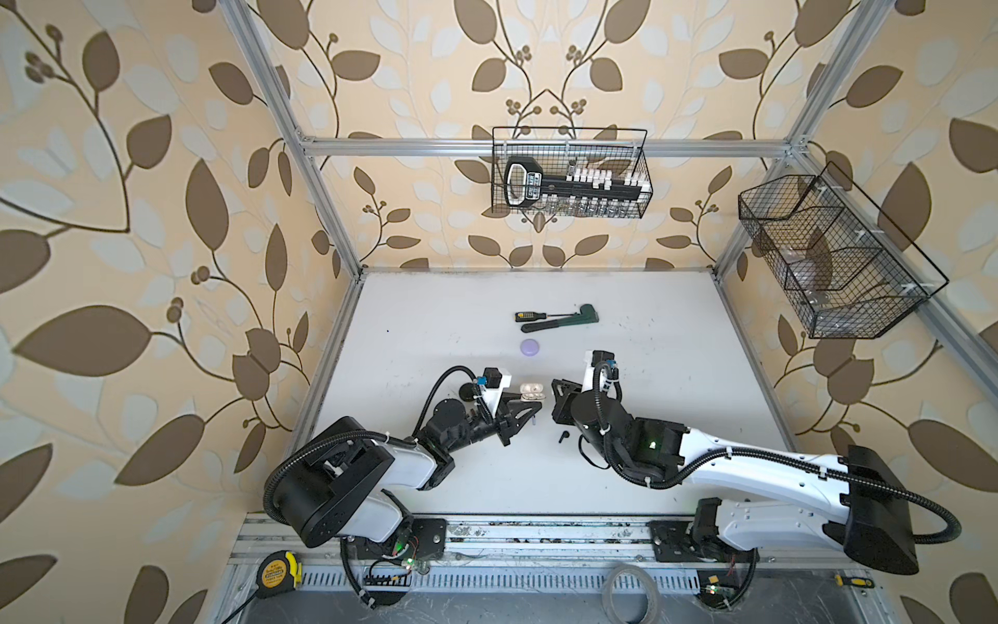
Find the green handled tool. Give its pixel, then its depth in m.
(536, 321), 1.091 m
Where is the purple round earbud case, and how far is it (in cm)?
(529, 347), 104.0 cm
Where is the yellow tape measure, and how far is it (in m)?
(279, 573), 0.694 m
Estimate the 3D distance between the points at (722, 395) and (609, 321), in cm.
33.9
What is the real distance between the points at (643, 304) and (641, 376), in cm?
24.0
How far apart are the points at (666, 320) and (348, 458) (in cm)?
90.5
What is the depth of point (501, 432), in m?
0.712
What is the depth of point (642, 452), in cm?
54.8
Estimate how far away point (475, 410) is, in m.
0.731
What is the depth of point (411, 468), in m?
0.590
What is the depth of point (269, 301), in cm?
86.3
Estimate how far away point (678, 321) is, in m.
1.105
